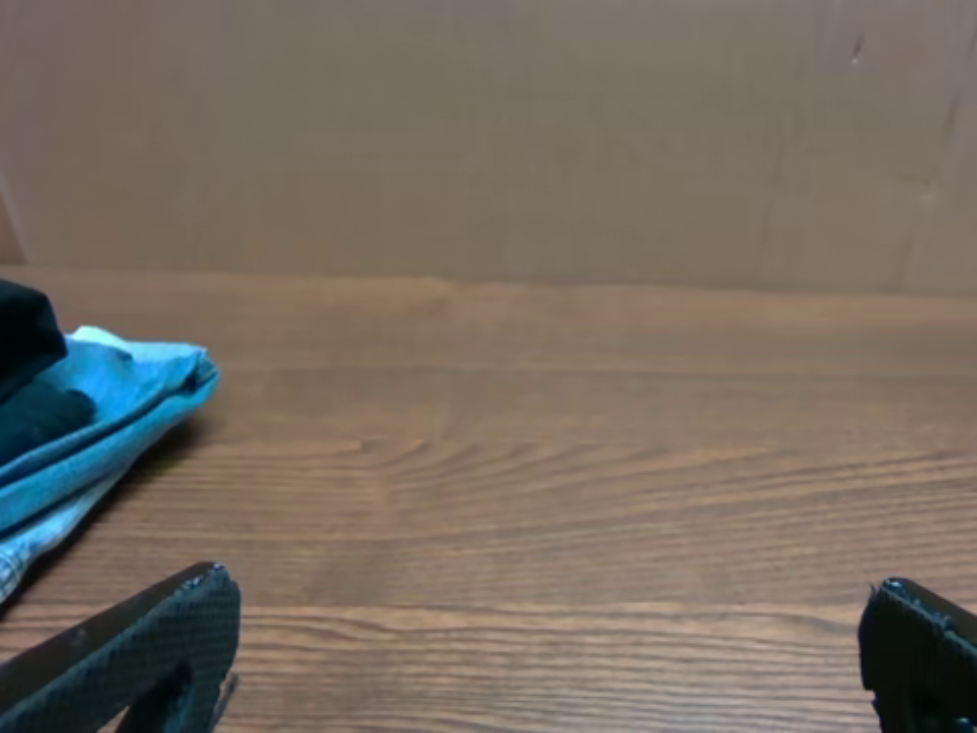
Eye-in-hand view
On which side, left or right, of the fingers is the fabric seen at (x=45, y=410)?
Answer: left
